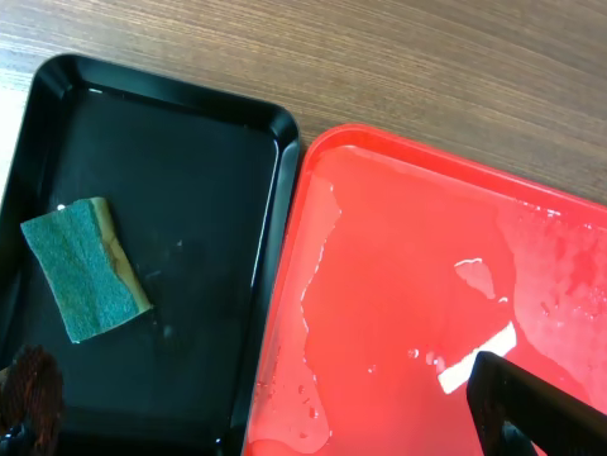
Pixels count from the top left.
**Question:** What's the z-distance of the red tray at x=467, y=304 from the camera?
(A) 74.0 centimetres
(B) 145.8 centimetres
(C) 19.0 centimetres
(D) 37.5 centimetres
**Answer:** (D)

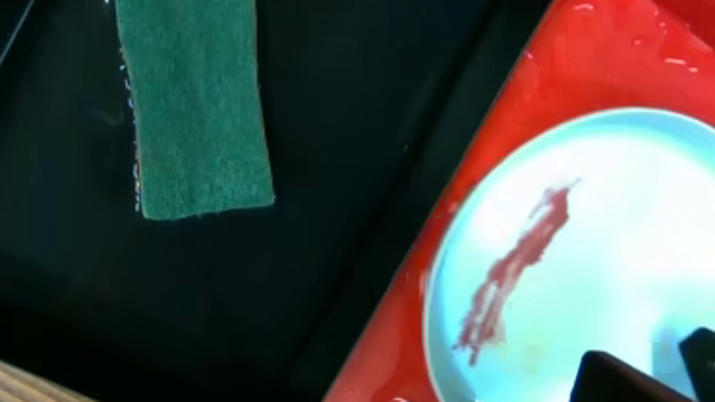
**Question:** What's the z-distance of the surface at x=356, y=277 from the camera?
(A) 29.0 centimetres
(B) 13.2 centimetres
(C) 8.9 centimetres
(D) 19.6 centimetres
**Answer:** (A)

